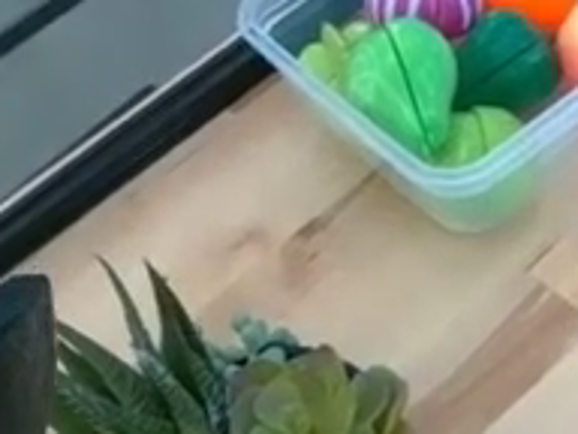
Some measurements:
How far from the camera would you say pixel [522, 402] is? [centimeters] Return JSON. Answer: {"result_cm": 39.6}
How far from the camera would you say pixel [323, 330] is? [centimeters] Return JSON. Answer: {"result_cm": 43.6}
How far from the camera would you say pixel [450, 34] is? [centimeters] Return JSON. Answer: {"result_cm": 45.7}
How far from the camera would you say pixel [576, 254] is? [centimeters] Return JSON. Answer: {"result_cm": 43.0}
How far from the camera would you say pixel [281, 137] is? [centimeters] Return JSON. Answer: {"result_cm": 51.2}
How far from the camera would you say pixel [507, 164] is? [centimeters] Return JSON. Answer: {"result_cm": 38.5}
